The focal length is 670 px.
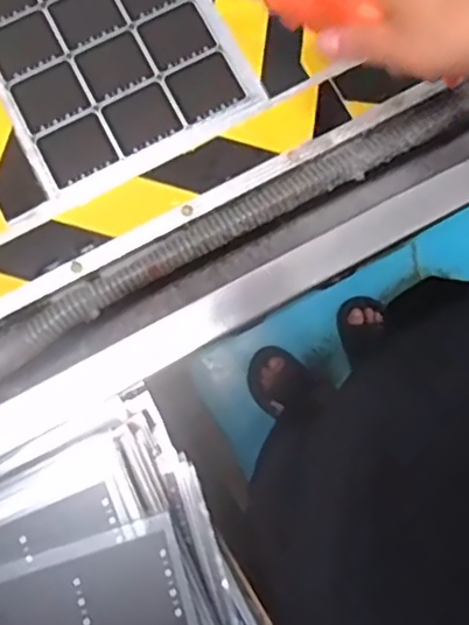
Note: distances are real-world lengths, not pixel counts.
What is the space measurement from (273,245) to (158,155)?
22.5 cm

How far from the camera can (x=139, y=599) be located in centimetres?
42.0

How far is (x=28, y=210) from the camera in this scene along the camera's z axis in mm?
528

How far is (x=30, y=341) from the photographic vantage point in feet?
1.78

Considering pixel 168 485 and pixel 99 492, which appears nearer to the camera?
pixel 99 492

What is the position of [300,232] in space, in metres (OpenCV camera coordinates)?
(0.072, -0.089, 0.723)

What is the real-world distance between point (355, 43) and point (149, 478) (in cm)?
31.2

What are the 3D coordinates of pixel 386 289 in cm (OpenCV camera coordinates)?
(30.3, -4.9, 133.7)

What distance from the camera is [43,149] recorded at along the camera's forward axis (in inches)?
20.83

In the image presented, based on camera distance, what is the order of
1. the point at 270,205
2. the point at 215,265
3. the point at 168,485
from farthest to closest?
1. the point at 215,265
2. the point at 270,205
3. the point at 168,485

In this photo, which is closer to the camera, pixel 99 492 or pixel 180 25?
pixel 99 492

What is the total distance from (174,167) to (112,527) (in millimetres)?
269

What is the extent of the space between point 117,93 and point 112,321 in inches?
10.44

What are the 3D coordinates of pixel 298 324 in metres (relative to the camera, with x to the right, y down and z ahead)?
(0.125, 0.019, 1.326)

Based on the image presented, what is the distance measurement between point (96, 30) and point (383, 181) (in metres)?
0.34

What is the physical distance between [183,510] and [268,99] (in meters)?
0.32

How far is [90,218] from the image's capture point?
0.53m

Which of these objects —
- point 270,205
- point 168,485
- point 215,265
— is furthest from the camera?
point 215,265

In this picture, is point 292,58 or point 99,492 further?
point 292,58

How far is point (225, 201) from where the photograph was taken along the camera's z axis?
0.54m

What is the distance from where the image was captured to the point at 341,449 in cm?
47.9

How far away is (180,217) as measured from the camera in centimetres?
53.0

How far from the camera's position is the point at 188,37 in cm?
53.8
